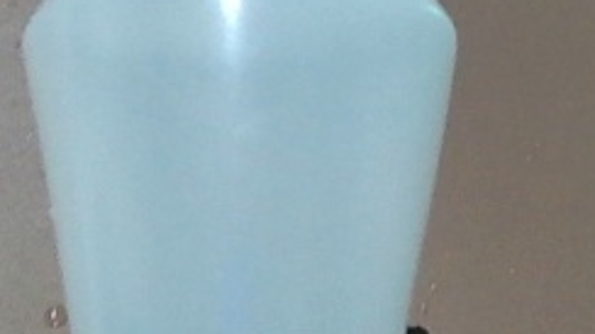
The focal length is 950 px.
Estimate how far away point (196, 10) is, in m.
0.131
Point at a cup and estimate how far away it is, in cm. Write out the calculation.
Pixel: (240, 101)
Endpoints: (64, 279), (413, 279)
Size in the image = 413 - 64 = 349 px
True size ≈ 5.0 cm
Distance from the camera = focal length × true size / size in the image = 950 × 5.0 / 349 = 13.6 cm
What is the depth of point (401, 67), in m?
0.137
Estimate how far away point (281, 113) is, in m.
0.129
